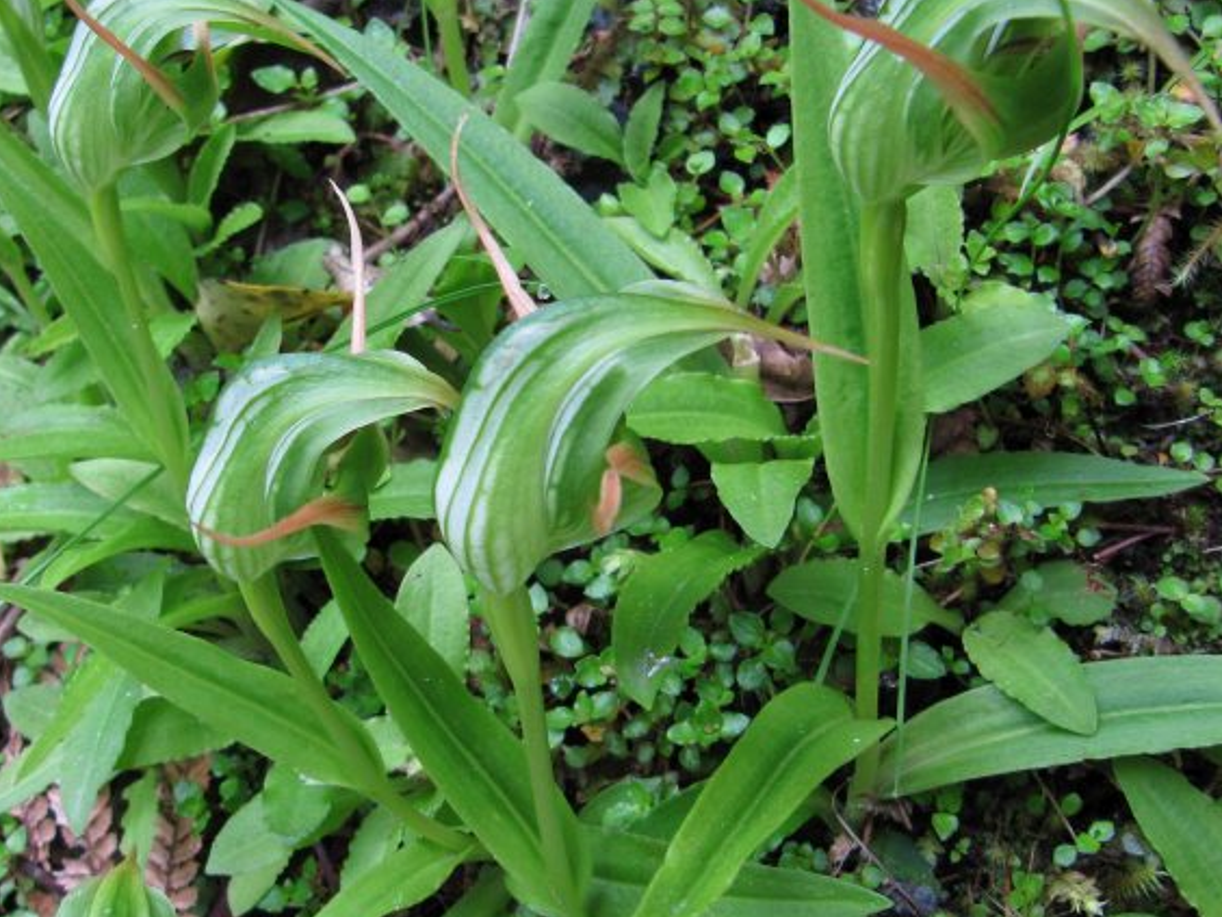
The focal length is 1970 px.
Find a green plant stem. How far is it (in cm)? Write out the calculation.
Pixel: (878, 451)
Edge pixels: (856, 807), (887, 204)
Size in the image = sqrt((887 - 856)^2 + (807 - 204)^2) = 604 px
Actual size: about 8.0 cm
Depth = focal length * actual size / size in the image = 1970 * 8.0 / 604 = 26.1 cm
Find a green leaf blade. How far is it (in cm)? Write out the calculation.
Pixel: (488, 168)
Edge pixels: (280, 3), (627, 285)
Size in the image = sqrt((627 - 280)^2 + (285 - 3)^2) = 447 px
Actual size: about 7.8 cm
Depth = focal length * actual size / size in the image = 1970 * 7.8 / 447 = 34.4 cm
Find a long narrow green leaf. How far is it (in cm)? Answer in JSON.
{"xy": [204, 681], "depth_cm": 29.6}
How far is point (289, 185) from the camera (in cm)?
45.4
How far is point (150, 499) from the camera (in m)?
0.36
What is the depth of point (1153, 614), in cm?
33.6
